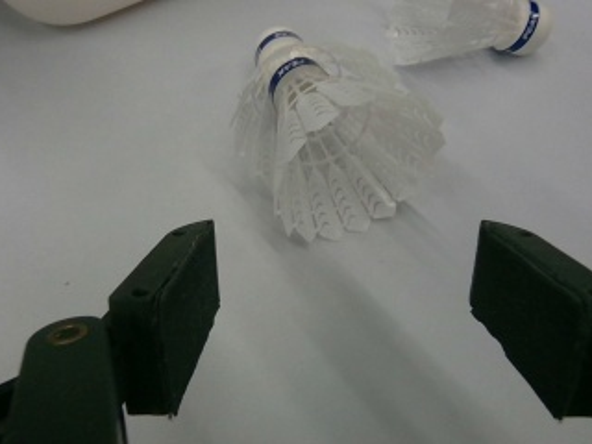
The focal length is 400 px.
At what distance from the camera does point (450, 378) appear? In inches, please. 5.3 inches.
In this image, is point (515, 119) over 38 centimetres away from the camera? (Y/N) N.
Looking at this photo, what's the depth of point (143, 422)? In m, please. 0.126 metres.
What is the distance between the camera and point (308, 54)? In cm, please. 16.1 centimetres.
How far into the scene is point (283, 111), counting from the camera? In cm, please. 14.7 centimetres.
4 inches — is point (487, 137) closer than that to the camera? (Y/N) N.
